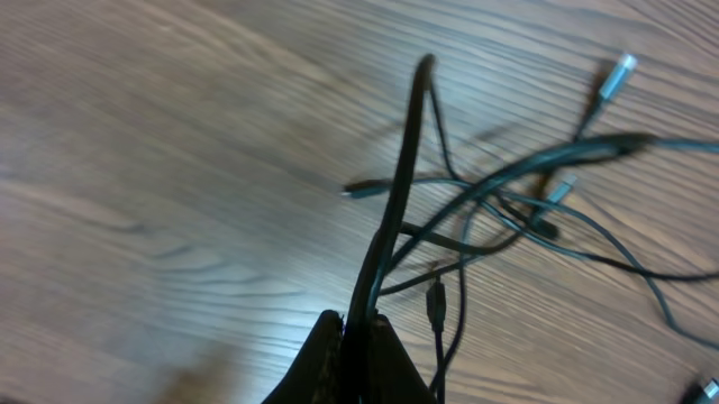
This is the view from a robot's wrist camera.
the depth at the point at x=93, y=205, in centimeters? Maybe 27.0 centimeters.
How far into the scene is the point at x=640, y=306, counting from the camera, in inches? The camera is 11.9 inches from the point at x=640, y=306.
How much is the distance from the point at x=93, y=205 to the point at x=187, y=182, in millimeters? ~74 millimeters
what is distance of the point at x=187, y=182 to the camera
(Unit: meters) The depth is 0.268 meters.
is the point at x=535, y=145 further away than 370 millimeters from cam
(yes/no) no
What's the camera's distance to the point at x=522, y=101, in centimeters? Close to 25.9 centimeters.
